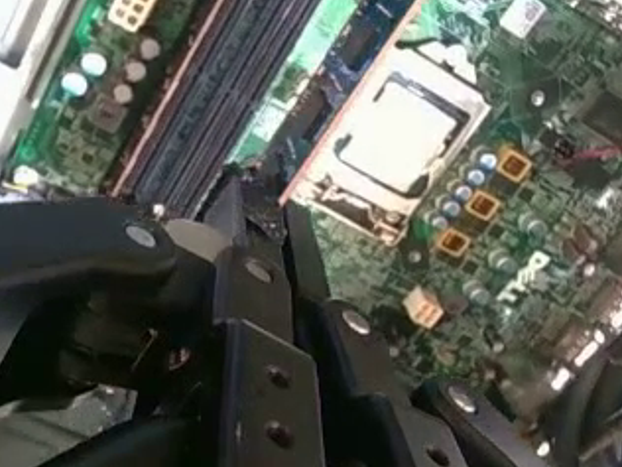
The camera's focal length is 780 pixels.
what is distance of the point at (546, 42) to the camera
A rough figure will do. 29 cm from the camera.
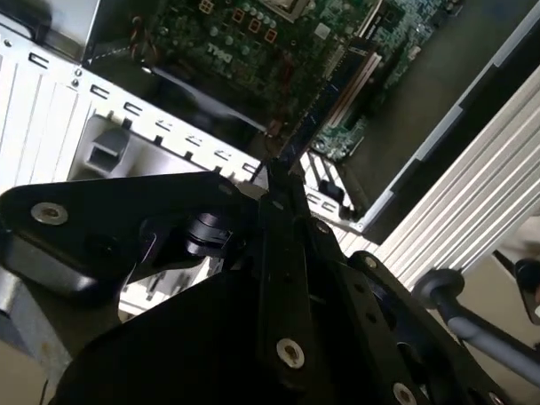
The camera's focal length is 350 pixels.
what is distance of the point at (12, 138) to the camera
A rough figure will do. 41 cm from the camera.
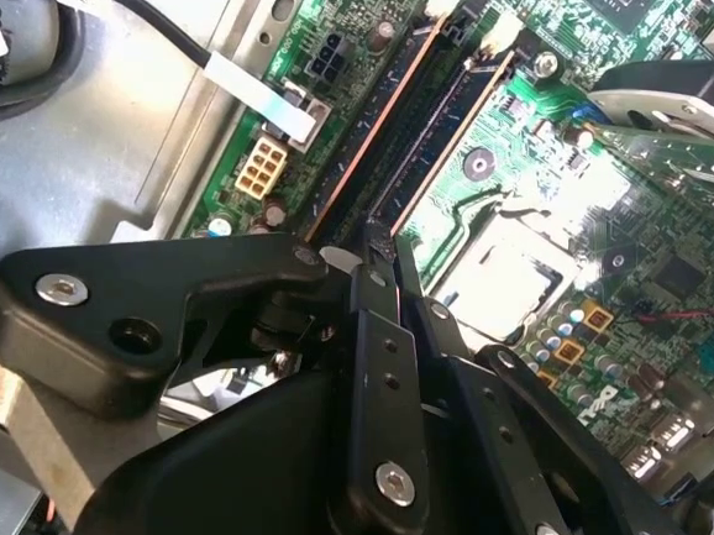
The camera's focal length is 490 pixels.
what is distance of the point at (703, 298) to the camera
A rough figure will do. 21 cm from the camera.
